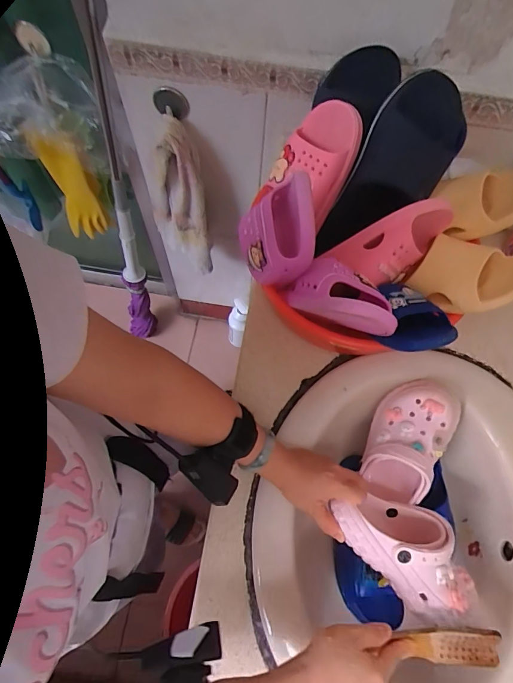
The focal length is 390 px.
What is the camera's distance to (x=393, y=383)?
22.50 inches

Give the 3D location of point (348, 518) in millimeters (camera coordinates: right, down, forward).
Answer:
(108, 209, 458)

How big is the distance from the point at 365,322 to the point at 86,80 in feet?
2.345

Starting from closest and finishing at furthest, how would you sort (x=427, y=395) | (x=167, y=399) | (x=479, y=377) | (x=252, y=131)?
(x=167, y=399), (x=427, y=395), (x=479, y=377), (x=252, y=131)

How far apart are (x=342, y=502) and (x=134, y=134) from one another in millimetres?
749

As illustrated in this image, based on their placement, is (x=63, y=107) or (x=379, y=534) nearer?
(x=379, y=534)

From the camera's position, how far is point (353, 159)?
1.588 ft

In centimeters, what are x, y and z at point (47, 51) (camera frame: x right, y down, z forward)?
(-38.2, -53.1, 71.0)

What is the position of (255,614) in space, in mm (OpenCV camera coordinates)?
(-1, 325, 461)

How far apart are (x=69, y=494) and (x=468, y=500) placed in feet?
1.881

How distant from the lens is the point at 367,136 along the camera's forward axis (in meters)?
0.481

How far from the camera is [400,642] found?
0.409 metres

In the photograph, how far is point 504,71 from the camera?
21.55 inches

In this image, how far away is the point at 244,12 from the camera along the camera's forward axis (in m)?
0.532

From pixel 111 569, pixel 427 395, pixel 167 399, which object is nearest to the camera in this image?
pixel 167 399

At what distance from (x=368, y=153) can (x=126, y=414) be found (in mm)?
418

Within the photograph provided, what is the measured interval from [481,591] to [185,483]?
0.886 meters

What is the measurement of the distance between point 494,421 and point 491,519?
0.136 m

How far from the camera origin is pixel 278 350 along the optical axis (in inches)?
23.32

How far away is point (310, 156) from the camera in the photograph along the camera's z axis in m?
0.489

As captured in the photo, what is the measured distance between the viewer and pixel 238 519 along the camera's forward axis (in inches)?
19.91

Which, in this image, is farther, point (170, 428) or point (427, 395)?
point (427, 395)

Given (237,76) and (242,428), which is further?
(237,76)
